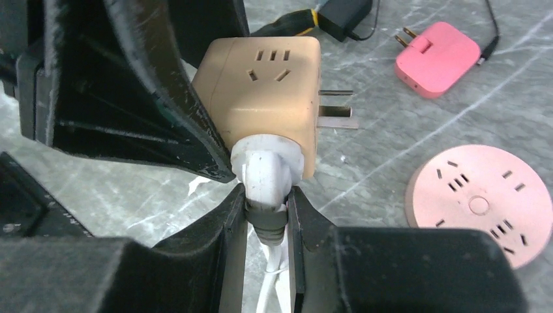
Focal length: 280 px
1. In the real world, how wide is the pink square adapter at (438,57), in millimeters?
~67 millimeters
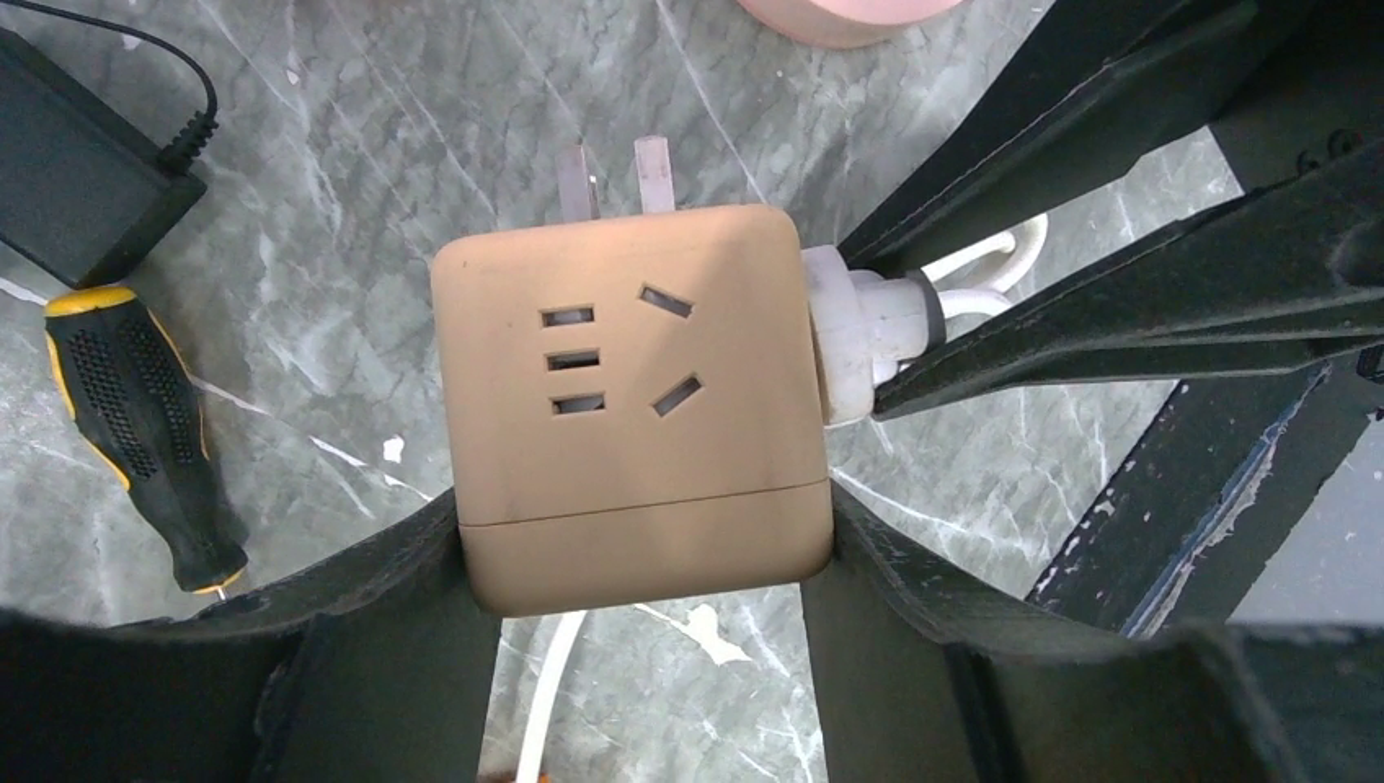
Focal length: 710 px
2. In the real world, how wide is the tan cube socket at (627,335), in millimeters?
~54 millimeters
